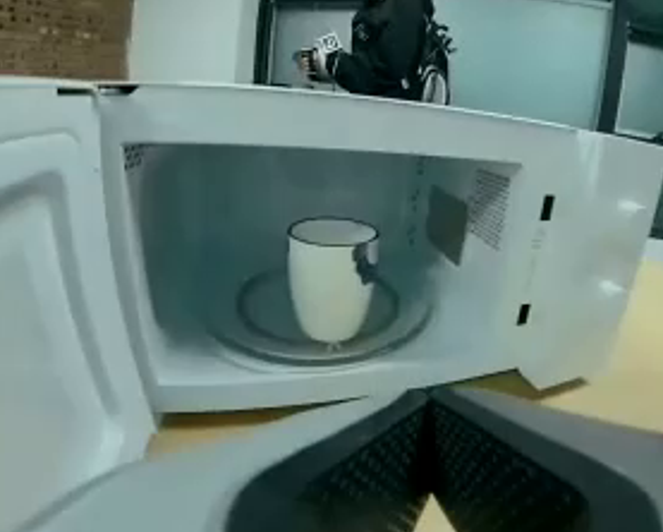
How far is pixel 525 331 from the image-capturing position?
0.31 metres

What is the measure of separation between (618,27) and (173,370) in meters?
3.04

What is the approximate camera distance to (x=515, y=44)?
6.564 feet

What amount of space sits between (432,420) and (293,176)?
423 millimetres

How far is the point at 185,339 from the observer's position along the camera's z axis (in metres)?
0.32

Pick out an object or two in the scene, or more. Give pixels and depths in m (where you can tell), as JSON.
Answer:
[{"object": "person", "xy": [386, 15]}, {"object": "white cup", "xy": [333, 276], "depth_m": 0.287}]

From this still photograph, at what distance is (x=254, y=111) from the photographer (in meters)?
0.20

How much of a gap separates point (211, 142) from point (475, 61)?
8.486 ft

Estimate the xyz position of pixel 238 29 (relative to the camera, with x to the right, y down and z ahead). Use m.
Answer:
(-0.746, -1.670, 2.325)

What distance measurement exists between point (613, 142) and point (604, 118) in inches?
102.77

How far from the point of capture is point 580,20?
1770mm

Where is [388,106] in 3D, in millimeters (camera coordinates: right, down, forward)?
(34, -100, 211)

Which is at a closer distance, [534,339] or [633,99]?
[534,339]

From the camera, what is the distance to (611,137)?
0.678ft

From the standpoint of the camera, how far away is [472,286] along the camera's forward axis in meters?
0.34

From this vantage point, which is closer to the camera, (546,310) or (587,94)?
(546,310)

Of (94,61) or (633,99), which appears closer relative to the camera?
(633,99)

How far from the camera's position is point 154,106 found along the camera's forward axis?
0.640 feet
